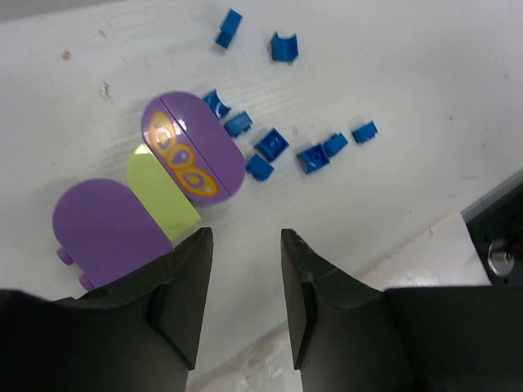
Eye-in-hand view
Query: For the blue brick located at [273, 144] to have a larger x coordinate than the yellow-green block located at [151, 183], which way must the x-axis increase across the image: right or left? Answer in JSON.
Result: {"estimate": "right"}
Query: Seen from the camera, in which direction would pushing the yellow-green block located at [151, 183] sideways never bring it nearer to the blue brick located at [273, 144]: left or right? Answer in JSON.
Result: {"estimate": "left"}
